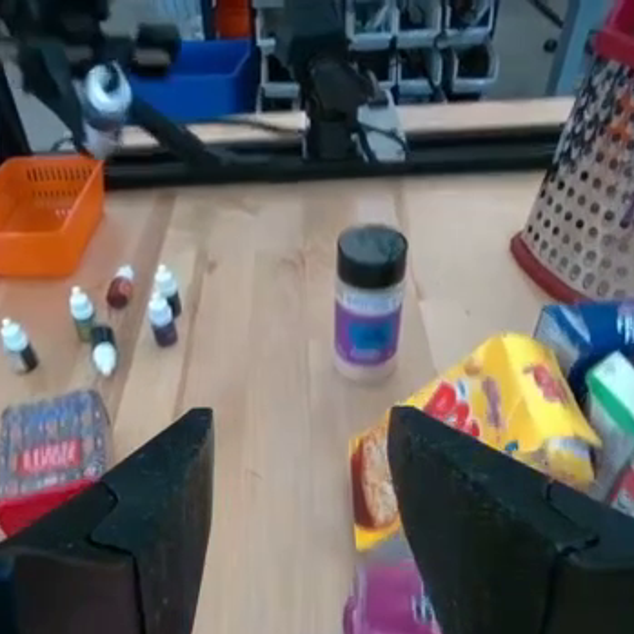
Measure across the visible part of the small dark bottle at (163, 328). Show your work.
Real size ~ 4.4 cm
Edges: (154, 295), (169, 346)
Size in pixels = sqrt((169 - 154)**2 + (346 - 295)**2) = 53 px
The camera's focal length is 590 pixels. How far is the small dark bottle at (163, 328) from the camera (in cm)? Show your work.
Depth = focal length * real size / size in pixels = 590 * 4.4 / 53 = 49.0 cm
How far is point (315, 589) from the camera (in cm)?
32.8
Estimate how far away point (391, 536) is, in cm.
30.1
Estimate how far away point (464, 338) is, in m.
0.459
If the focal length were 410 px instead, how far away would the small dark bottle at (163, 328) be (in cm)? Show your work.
Depth = focal length * real size / size in pixels = 410 * 4.4 / 53 = 34.0 cm
